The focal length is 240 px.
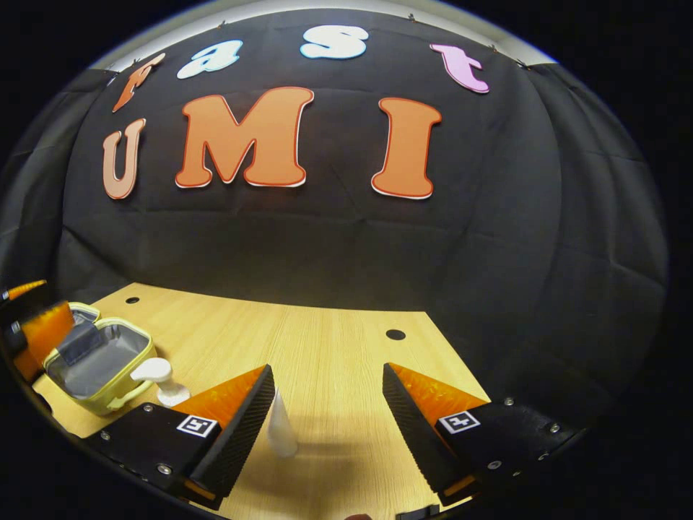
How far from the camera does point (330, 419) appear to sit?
0.950 feet

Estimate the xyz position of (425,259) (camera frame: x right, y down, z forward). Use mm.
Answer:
(225, -2, 633)

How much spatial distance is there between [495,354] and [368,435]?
68.5 centimetres

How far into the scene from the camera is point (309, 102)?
0.43 meters

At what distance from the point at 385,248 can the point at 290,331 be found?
13.54 inches

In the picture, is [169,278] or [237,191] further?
[169,278]

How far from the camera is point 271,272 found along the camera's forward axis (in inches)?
24.19

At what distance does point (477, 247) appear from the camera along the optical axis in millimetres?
621

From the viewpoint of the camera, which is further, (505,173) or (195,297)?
(195,297)

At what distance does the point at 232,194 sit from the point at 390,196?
393mm

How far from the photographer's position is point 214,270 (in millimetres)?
598

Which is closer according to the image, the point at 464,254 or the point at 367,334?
the point at 367,334

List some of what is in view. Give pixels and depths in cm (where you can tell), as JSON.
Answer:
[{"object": "white pump bottle", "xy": [162, 379], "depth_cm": 14.7}, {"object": "suitcase", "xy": [100, 357]}, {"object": "white tube", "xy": [281, 433]}, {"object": "table", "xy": [328, 339], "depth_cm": 52.1}]

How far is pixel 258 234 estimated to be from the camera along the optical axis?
0.56m

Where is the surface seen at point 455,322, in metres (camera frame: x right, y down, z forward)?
(0.373, 0.232, 0.696)

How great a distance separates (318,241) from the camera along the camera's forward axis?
23.08 inches

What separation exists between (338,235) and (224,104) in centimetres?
50.7

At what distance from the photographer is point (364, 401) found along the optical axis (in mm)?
336
